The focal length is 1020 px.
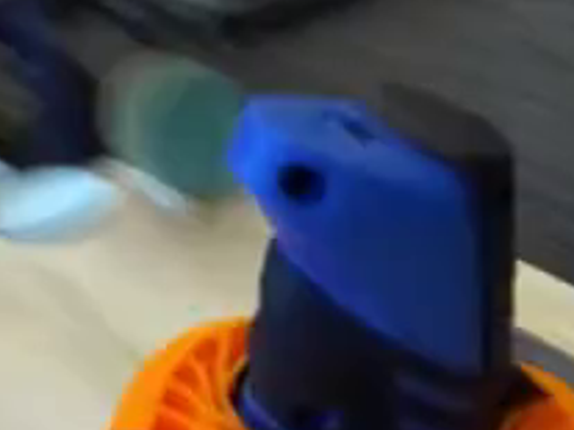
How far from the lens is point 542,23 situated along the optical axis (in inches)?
156.31

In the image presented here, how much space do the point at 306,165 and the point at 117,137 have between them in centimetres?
83.8

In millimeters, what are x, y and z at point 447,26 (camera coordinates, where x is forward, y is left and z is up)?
(4086, -646, 750)

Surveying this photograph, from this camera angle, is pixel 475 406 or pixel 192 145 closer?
pixel 475 406

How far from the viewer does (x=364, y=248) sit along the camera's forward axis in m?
0.159

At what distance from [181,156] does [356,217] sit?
0.788m

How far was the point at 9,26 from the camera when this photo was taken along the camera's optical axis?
2490mm

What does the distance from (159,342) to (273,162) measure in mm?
622

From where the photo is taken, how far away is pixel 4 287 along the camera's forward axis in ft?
2.882

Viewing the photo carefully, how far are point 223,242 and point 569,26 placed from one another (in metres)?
3.296

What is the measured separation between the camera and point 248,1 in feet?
14.013

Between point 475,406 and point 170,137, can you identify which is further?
point 170,137

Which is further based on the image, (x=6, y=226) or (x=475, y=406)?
(x=6, y=226)

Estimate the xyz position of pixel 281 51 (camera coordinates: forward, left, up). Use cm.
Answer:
(408.0, 1.5, 63.9)

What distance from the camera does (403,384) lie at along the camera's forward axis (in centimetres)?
16.1

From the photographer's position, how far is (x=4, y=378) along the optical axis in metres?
0.754

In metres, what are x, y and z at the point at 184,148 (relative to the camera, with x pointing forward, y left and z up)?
(0.938, 0.091, 0.059)

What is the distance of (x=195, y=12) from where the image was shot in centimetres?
420.4

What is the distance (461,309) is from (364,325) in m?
0.016

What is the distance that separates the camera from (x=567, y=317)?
70.9 cm
